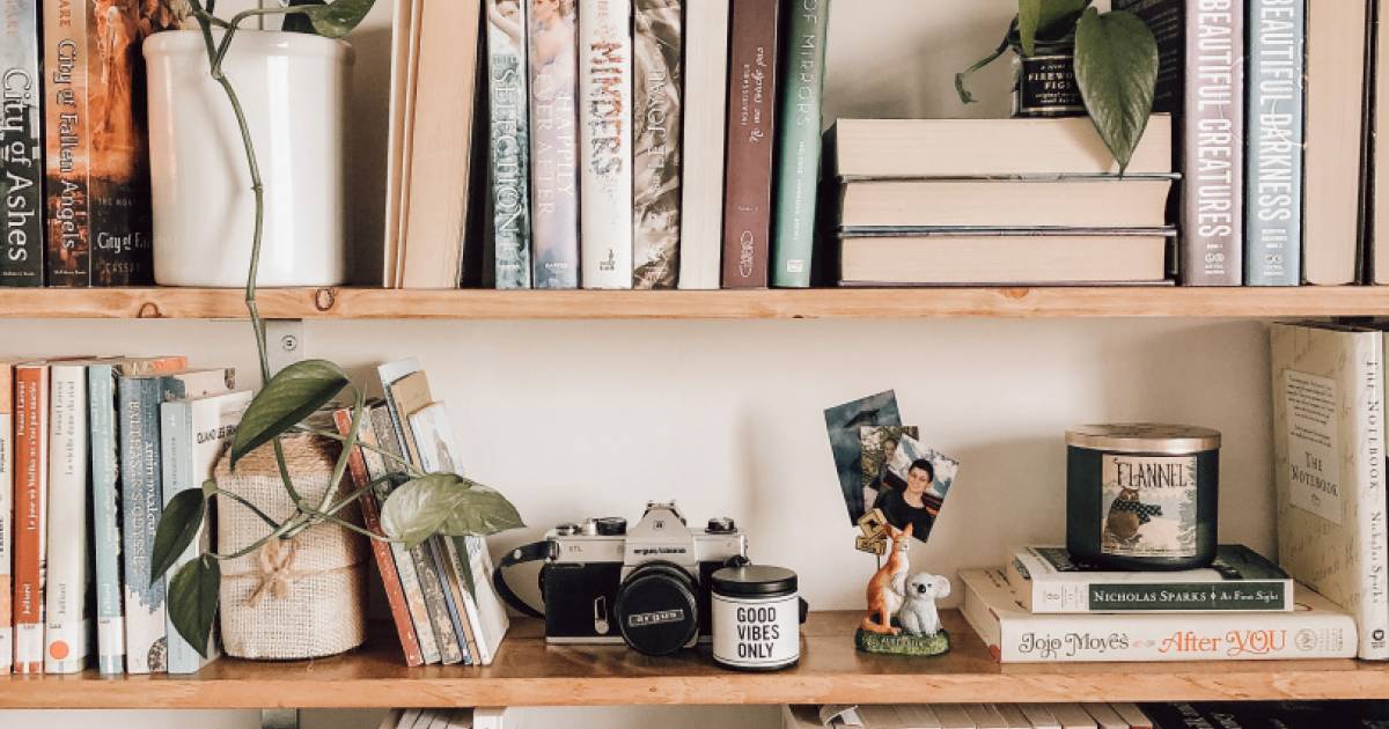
From end to end, how long is the white book at (1152, 631)? 0.8 ft.
longest dimension the paperback book at (1148, 589) 0.6 ft.
Before I do anything, I need to know how wide the black and white candle jar at (1141, 495) is. 0.3 ft.
0.3 ft of clearance, enough for the white ceramic vase at (217, 159)? No.
